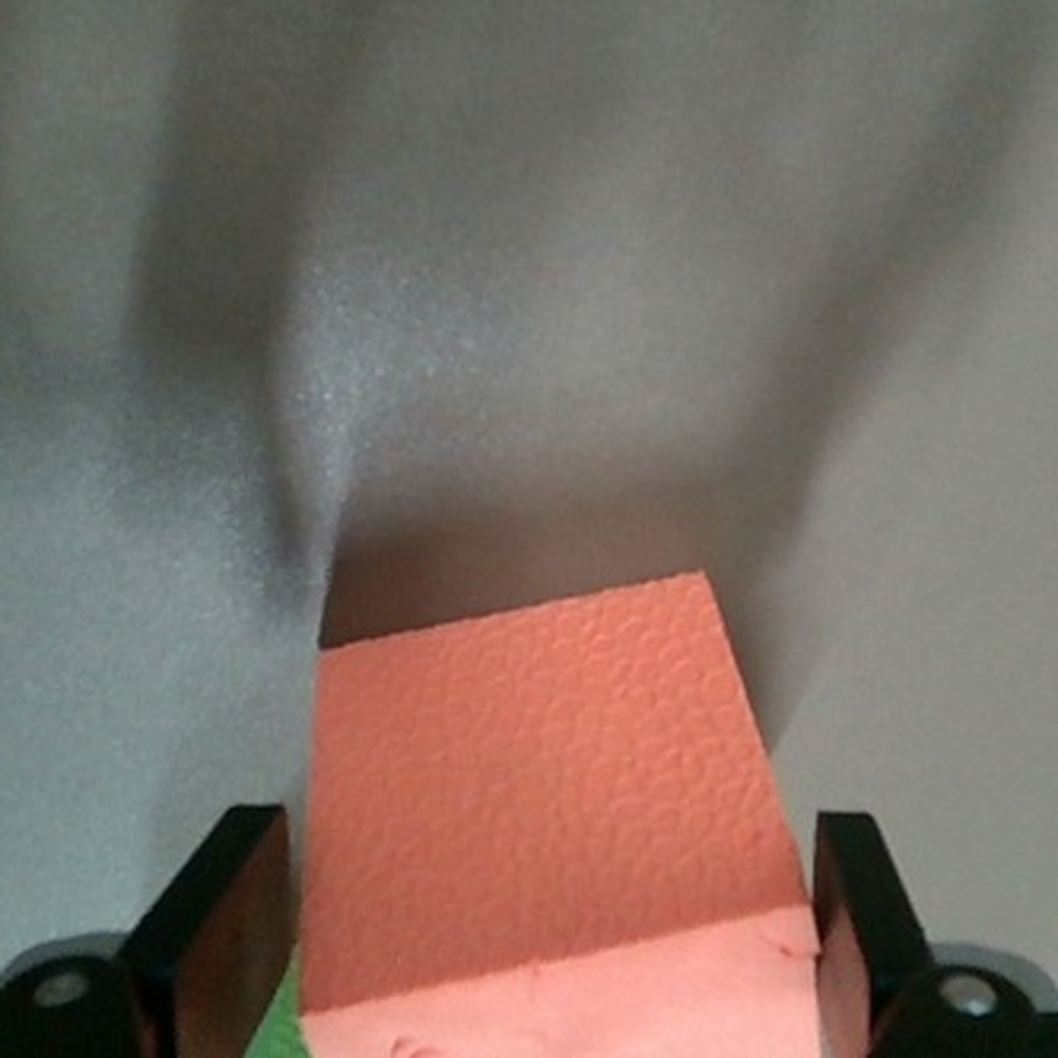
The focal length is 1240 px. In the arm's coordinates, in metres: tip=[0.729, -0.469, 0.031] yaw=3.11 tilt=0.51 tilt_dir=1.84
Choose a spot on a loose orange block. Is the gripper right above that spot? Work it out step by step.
Loose orange block: pixel (525, 770)
Spot straight below the gripper: (552, 898)
Error right in the image ~ -0.003 m
Error up in the image ~ 0.025 m
Image right, in the arm's axes = (cos(yaw), sin(yaw)) = (cos(3.11), sin(3.11)) = (-1.000, 0.032)
Image up, in the arm's axes = (-sin(yaw), cos(yaw)) = (-0.032, -1.000)
Move = error right * image right + error up * image up = -0.003 * (-1.000, 0.032) + 0.025 * (-0.032, -1.000) = (0.002, -0.025) m
Goal = tip + move = (0.729, -0.469) + (0.002, -0.025) = (0.731, -0.494) m
Distance to move = sqrt(0.002**2 + (-0.025)**2) = 0.025 m
Lined up (within 0.02 m)? 0.025 >= 0.02, so no
